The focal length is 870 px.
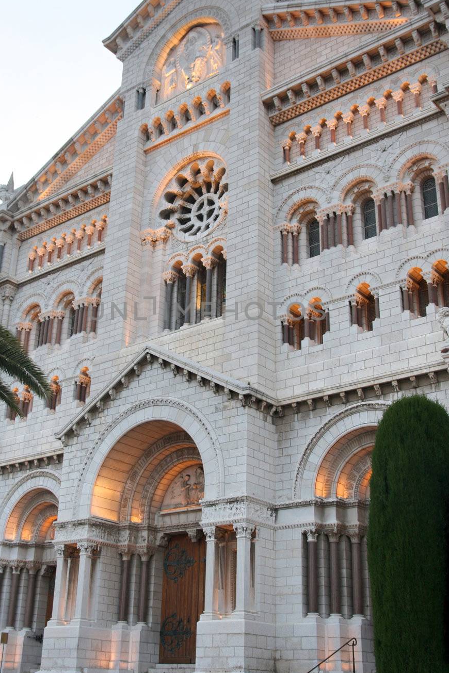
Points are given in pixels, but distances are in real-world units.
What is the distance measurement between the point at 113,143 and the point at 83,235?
410 centimetres

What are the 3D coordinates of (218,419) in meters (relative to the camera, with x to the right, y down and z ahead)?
(-0.16, 2.21, 23.32)

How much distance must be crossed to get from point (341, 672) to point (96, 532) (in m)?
8.03

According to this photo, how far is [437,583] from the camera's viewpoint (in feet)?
46.4

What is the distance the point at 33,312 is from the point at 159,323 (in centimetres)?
769

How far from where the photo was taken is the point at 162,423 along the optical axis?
2484 cm

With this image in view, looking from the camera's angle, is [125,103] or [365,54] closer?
[365,54]

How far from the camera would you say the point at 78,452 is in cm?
2592

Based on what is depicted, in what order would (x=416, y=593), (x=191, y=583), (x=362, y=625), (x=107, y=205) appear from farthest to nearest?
(x=107, y=205) → (x=191, y=583) → (x=362, y=625) → (x=416, y=593)

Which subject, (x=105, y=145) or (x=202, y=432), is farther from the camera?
(x=105, y=145)

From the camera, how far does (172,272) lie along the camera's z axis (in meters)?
29.1

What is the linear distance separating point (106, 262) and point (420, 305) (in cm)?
1185

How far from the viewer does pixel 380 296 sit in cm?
2335

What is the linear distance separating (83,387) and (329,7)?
1520 cm

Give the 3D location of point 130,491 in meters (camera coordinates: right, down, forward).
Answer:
(-2.82, 4.66, 26.11)

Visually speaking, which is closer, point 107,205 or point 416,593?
point 416,593

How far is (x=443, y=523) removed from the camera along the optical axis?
14.6m

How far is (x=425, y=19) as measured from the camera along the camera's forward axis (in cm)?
2467

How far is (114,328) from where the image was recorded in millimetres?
28540

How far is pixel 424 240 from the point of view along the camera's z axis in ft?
75.6

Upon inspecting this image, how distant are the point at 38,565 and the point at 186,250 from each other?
38.8ft

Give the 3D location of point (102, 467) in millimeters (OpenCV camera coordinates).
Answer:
(-3557, 3816, 25266)

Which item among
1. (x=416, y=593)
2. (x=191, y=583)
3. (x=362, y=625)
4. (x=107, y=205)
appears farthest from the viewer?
(x=107, y=205)
